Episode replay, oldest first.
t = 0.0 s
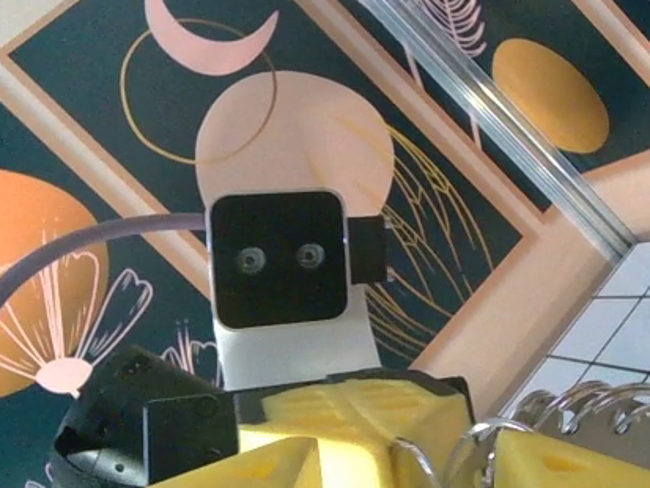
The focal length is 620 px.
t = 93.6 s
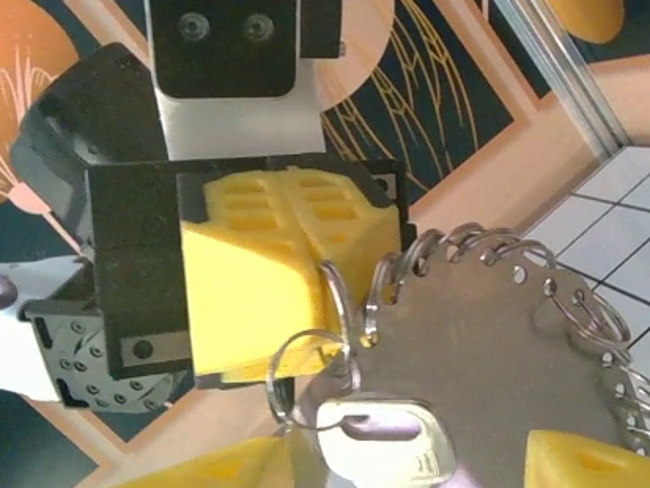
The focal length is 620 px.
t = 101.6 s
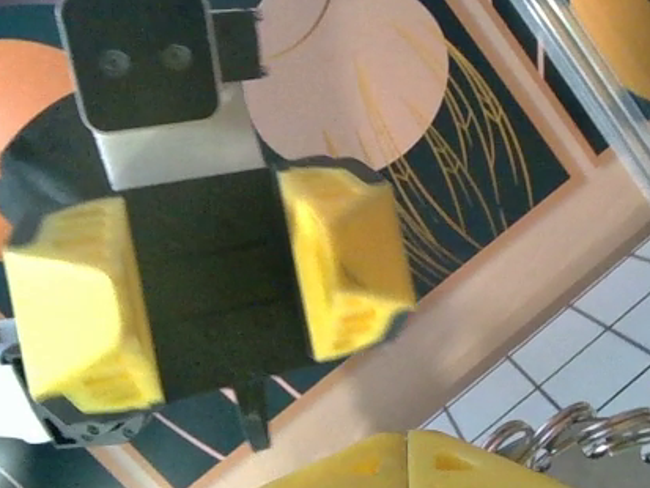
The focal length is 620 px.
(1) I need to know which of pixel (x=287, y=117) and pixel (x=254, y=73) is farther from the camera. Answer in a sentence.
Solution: For pixel (x=287, y=117) versus pixel (x=254, y=73), the deeper object is pixel (x=287, y=117).
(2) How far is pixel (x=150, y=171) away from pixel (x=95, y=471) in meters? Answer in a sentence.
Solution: From pixel (x=150, y=171) to pixel (x=95, y=471) it is 0.726 m.
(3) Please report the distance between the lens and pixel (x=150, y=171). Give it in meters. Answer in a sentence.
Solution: Pixel (x=150, y=171) is at a depth of 0.205 m.
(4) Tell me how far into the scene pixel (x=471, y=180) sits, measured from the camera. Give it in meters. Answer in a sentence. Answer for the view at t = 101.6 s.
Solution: Looking through the camera, pixel (x=471, y=180) is about 0.785 m away.
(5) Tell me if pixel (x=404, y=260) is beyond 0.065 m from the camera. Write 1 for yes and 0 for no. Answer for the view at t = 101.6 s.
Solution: 1
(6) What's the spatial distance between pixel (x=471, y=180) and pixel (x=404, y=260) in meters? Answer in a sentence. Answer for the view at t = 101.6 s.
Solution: The vector from pixel (x=471, y=180) to pixel (x=404, y=260) has a length of 0.655 m.
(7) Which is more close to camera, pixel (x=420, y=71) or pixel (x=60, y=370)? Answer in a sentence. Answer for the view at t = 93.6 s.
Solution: When pixel (x=420, y=71) and pixel (x=60, y=370) are compared by distance to the camera, the closer is pixel (x=60, y=370).
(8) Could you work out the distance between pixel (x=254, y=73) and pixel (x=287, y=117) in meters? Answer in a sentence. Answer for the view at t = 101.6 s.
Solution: In the real scene, pixel (x=254, y=73) and pixel (x=287, y=117) are separated by 0.568 m, point to point.
